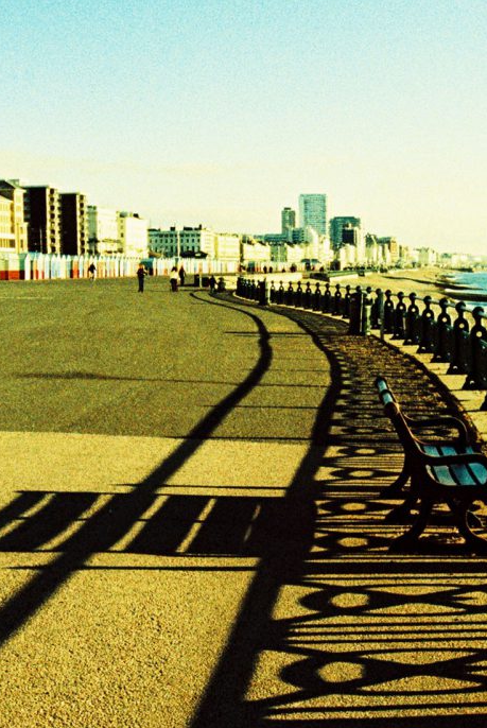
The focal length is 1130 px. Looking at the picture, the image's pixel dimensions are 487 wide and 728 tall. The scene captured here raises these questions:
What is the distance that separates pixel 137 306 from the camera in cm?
4013

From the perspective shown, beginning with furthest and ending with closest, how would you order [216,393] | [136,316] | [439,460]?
[136,316], [216,393], [439,460]

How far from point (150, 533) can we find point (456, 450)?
2.19 meters

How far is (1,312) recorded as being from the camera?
34.1 metres

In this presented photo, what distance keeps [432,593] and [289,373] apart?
1197 cm

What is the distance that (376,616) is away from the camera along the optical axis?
5.16m

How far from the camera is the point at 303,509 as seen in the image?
7545 mm

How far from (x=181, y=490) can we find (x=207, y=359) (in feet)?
36.9

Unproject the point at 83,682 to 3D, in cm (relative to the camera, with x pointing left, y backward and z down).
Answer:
(62, -433, 123)

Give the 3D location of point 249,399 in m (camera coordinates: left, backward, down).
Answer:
(-0.08, -13.74, 0.43)

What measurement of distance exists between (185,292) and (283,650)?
5642 cm

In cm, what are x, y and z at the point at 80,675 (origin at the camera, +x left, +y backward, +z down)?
(64, -441, 123)

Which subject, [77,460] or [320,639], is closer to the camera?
[320,639]

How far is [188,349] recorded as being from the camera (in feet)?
70.5

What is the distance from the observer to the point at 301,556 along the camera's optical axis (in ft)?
20.7

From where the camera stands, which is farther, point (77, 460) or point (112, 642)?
point (77, 460)

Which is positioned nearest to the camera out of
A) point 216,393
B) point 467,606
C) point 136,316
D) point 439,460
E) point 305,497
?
point 467,606

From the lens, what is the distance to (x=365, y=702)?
4121mm

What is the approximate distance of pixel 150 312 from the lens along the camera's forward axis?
35676mm

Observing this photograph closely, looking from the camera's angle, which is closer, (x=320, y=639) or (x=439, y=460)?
(x=320, y=639)

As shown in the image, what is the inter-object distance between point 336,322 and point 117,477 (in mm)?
26596

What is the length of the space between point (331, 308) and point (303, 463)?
31574 mm

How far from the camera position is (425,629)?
4956mm
